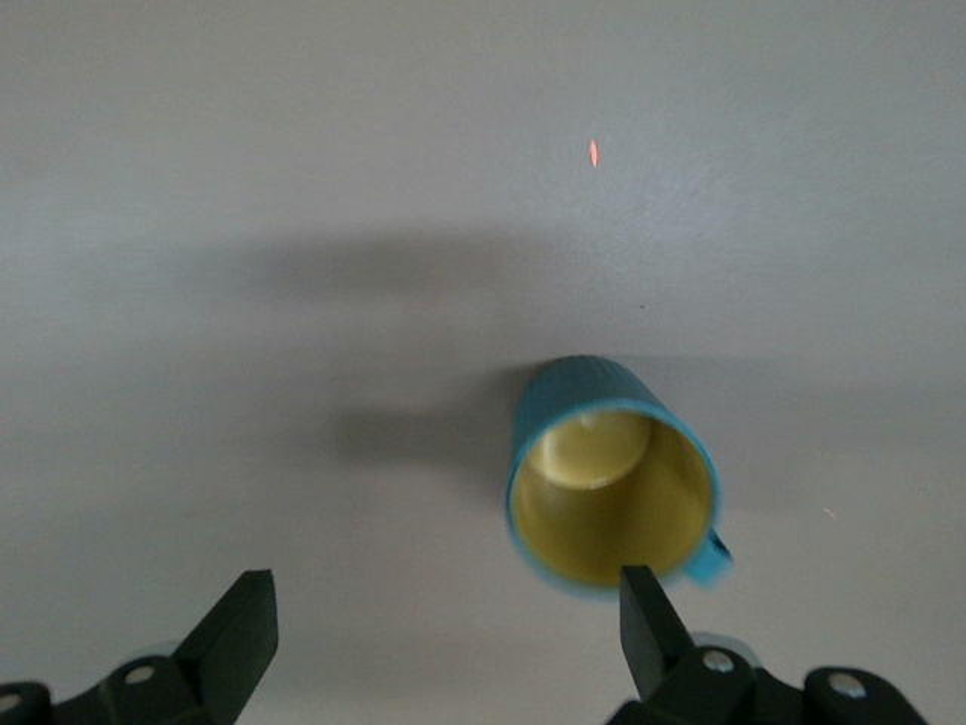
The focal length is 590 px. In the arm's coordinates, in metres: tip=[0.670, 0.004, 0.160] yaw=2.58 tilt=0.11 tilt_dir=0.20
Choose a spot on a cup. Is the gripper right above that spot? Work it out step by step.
Cup: pixel (612, 487)
Where the gripper would land: (486, 421)
Error right in the picture ≈ 0.067 m
Error up in the picture ≈ -0.035 m
Picture right, in the arm's axes = (cos(yaw), sin(yaw)) = (cos(2.58), sin(2.58)) = (-0.846, 0.533)
Picture up, in the arm's axes = (-sin(yaw), cos(yaw)) = (-0.533, -0.846)
Move = error right × picture right + error up × picture up = 0.067 × (-0.846, 0.533) + (-0.035) × (-0.533, -0.846) = (-0.038, 0.065) m
Target = tip + move = (0.670, 0.004) + (-0.038, 0.065) = (0.632, 0.069) m
Length of the move = √((-0.038)² + 0.065²) = 0.075 m
Lined up (within 0.02 m)? 0.075 ≥ 0.02, so no
